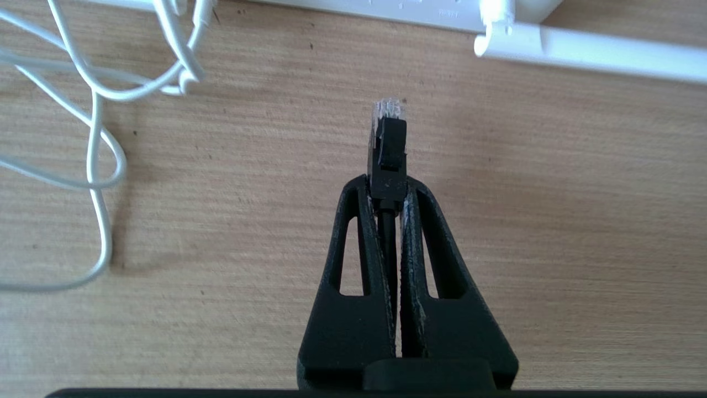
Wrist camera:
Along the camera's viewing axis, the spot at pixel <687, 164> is 0.17 m out.
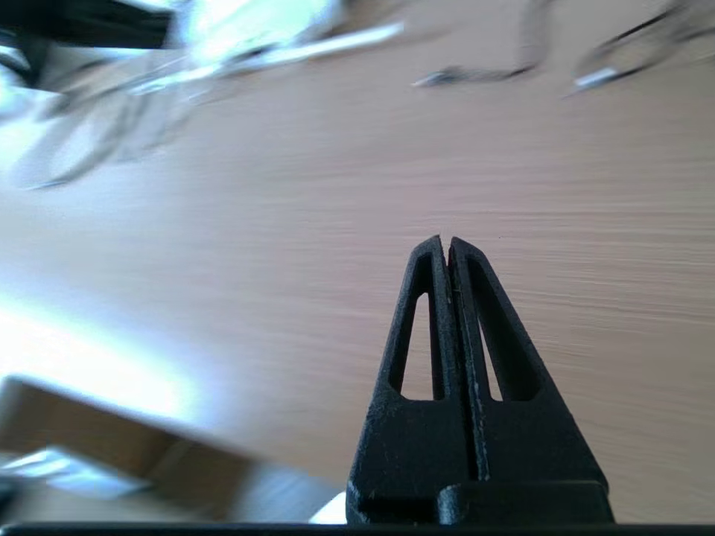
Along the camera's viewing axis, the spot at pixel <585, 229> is 0.31 m out.
